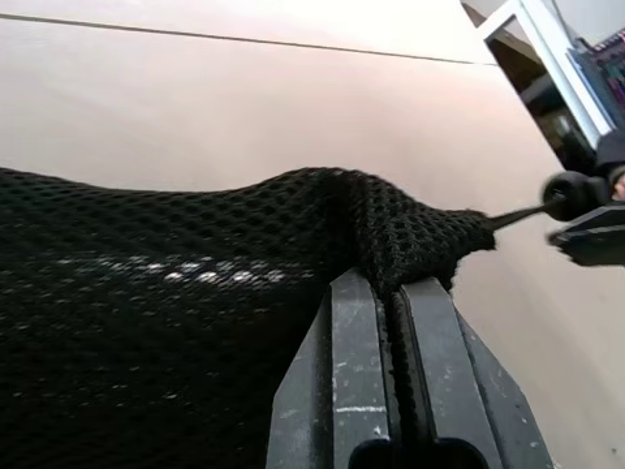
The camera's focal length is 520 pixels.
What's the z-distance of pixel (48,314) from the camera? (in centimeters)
It's about 9.8 centimeters away.
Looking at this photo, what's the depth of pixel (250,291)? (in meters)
About 0.099 meters from the camera.
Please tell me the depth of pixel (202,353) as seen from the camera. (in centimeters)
Depth: 9.7 centimeters.
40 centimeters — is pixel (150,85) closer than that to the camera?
Yep
